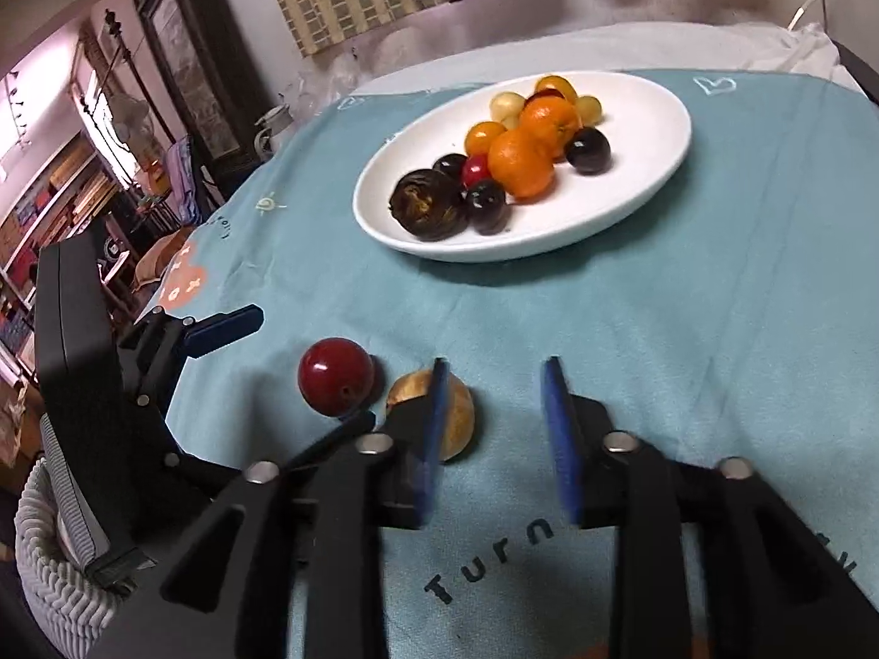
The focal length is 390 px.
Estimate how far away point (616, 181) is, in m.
0.24
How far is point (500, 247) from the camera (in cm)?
18.7
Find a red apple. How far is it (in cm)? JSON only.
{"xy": [334, 370], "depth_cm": 16.8}
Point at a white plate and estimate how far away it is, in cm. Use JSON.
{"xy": [646, 125], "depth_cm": 26.5}
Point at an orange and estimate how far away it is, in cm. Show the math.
Location: (516, 160)
Edge pixels: (494, 139), (545, 190)
Size in the image = √((545 - 494)² + (190 - 139)²) = 72 px
True size ≈ 4.6 cm
Depth = focal length × true size / size in the image = 390 × 4.6 / 72 = 24.9 cm
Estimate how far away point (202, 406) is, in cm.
21.7
